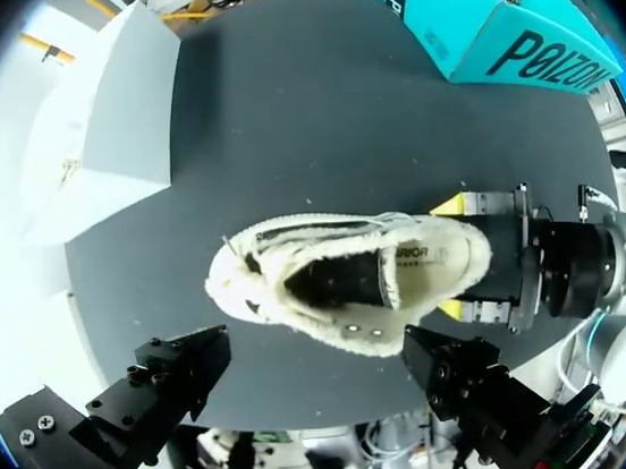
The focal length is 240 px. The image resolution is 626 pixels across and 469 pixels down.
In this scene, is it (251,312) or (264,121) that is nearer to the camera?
(251,312)

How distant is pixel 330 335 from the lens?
153 mm

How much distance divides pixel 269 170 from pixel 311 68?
0.464 feet

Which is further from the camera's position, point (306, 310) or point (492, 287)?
point (492, 287)

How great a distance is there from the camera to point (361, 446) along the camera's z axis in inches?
27.52

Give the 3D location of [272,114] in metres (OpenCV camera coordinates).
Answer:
(-0.046, -0.138, 0.249)

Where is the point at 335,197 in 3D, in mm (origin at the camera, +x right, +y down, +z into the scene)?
(22, -37, 240)

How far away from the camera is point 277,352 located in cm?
25.0

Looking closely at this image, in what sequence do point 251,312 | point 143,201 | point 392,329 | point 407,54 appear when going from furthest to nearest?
point 143,201 > point 407,54 > point 251,312 > point 392,329

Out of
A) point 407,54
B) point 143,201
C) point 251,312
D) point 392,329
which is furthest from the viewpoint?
point 143,201

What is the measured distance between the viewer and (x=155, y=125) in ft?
0.764

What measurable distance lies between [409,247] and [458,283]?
0.059 m

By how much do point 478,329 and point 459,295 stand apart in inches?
3.18

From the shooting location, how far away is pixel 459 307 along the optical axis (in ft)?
0.606

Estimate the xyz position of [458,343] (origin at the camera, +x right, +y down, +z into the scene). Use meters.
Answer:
(0.055, 0.040, 0.071)

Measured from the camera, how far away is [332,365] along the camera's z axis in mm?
242

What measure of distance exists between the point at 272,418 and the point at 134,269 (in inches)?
11.50

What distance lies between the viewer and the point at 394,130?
23.2 cm

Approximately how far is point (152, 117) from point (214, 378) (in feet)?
0.986

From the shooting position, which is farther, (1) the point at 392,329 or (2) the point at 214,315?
(2) the point at 214,315

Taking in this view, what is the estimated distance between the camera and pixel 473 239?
0.184m

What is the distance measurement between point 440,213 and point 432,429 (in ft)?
3.277

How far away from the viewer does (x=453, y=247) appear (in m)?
0.200
